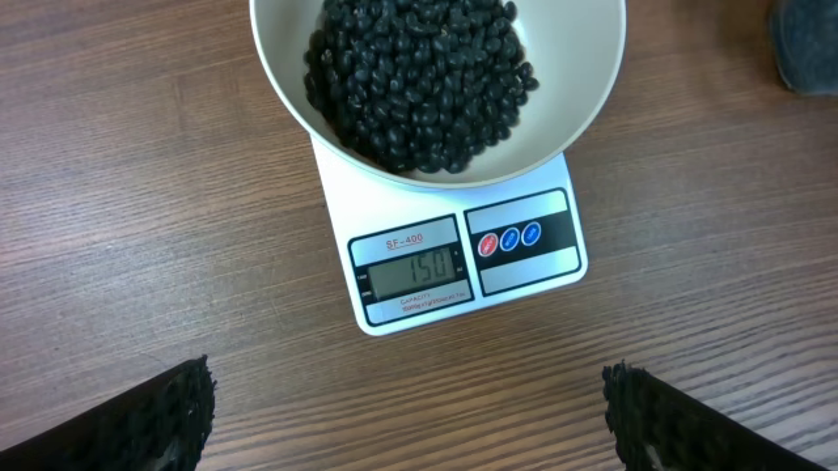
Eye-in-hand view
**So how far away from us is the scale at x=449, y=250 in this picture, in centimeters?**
26.2cm

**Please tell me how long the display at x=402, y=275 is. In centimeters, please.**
5.1cm

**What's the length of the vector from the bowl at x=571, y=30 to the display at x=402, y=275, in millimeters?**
166mm

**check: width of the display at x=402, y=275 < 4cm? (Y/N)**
Y

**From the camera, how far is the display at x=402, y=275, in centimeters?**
26.0cm

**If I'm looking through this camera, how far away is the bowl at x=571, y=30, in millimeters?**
226mm

